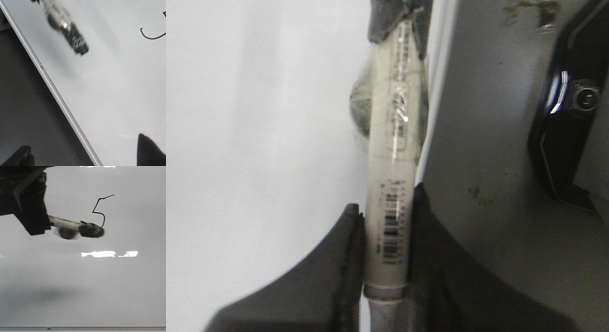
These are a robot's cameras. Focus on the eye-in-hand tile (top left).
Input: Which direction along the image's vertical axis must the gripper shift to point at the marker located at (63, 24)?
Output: up
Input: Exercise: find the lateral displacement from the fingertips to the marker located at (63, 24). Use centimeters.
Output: 2.6 cm left
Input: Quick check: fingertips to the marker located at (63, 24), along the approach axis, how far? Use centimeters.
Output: 17.5 cm
